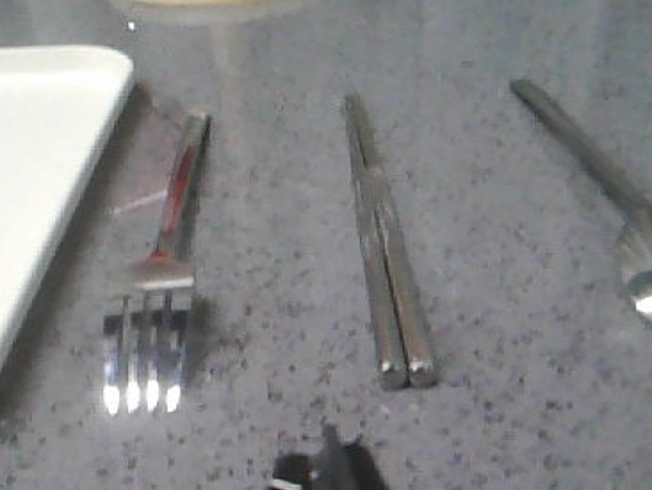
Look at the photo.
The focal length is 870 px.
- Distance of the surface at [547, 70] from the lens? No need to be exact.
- 400 mm.
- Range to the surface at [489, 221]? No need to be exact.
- 288 mm.
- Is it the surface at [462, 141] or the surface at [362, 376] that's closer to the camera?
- The surface at [362, 376].
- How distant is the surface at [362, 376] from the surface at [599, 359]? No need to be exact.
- 61 mm.
